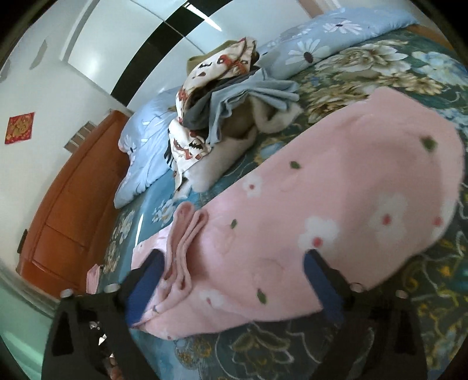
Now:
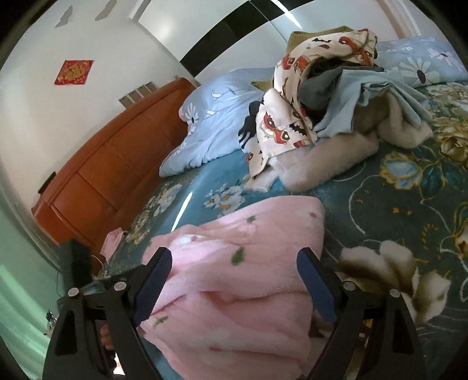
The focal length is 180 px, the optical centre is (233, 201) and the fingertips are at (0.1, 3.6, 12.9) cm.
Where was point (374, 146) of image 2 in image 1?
[249, 141]
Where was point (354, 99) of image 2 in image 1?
[217, 116]
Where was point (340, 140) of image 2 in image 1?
[218, 147]
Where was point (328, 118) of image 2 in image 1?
[210, 133]
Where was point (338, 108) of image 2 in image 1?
[212, 124]
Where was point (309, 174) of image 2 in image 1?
[205, 177]
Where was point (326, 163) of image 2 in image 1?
[213, 167]
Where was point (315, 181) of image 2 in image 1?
[211, 181]
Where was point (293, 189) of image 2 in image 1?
[200, 190]
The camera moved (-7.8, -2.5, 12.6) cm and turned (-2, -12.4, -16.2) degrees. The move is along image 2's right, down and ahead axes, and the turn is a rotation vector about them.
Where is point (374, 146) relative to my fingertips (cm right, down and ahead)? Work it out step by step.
Same point in image 1: (249, 141)
Lens distortion: too large to triangulate
Depth by eye ≈ 19.8 cm
Right of the camera ≈ 21.2 cm
Down from the camera ≈ -8.2 cm
Offset = (right, down, depth) - fingertips = (21.2, -8.2, 19.8) - (0.1, 3.6, 12.9) = (21.1, -11.8, 6.9) cm
Between the fingers? no
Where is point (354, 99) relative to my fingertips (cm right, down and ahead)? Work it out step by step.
Same point in image 1: (217, 116)
Lens distortion: too large to triangulate
Depth by eye ≈ 16.9 cm
Right of the camera ≈ 15.9 cm
Down from the camera ≈ -13.5 cm
Offset = (right, down, depth) - fingertips = (15.9, -13.5, 16.9) - (0.1, 3.6, 12.9) = (15.8, -17.1, 4.0) cm
Between the fingers? no
